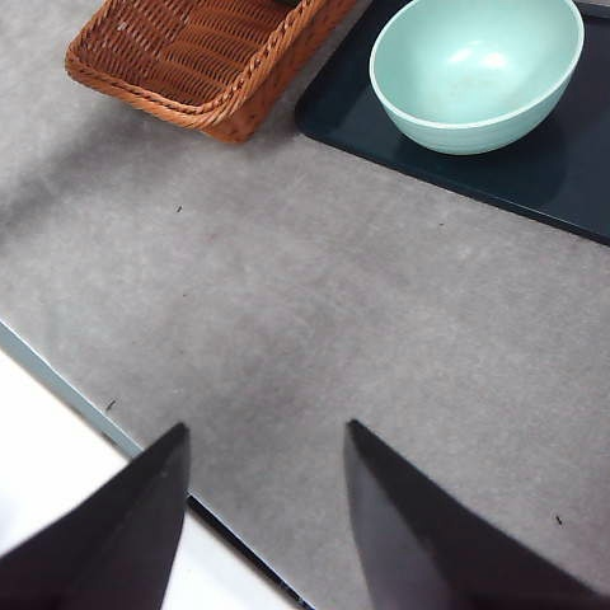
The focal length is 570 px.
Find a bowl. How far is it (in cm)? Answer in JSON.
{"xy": [477, 70], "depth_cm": 39.2}
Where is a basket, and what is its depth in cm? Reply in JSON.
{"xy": [205, 57], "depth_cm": 50.0}
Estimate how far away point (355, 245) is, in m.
0.380
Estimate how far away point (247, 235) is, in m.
0.414
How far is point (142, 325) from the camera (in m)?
0.412
